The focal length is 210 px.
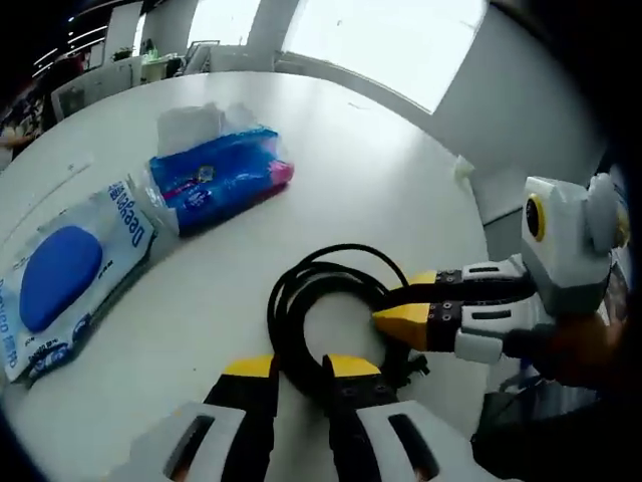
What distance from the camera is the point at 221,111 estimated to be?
0.484ft

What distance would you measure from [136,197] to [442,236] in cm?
38.5

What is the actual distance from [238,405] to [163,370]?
0.289ft

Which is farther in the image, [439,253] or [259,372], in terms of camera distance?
[439,253]

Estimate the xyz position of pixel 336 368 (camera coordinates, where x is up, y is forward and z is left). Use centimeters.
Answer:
(-5.4, 9.1, -1.2)

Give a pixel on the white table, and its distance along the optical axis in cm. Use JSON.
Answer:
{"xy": [381, 171], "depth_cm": 31.0}

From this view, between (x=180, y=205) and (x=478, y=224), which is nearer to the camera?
(x=180, y=205)

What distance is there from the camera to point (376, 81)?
4.788 ft

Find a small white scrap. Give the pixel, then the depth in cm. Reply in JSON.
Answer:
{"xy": [459, 169], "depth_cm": 51.6}

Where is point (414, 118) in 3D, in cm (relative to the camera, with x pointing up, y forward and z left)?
(122.1, 146.5, -92.2)

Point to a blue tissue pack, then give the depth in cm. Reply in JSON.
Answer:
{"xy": [216, 186], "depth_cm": 16.1}

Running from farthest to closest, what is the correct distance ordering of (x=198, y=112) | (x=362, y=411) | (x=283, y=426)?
(x=198, y=112) > (x=283, y=426) > (x=362, y=411)

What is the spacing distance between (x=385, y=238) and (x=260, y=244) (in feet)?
0.43

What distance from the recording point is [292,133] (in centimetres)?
30.5

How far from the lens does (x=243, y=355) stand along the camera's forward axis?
12.4 centimetres

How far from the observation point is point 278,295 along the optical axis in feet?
0.50

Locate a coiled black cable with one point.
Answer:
(336, 268)

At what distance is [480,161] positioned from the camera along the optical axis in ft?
4.10

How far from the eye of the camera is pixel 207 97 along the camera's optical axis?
0.35 m

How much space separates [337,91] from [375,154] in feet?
1.67

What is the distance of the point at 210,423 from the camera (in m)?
0.05
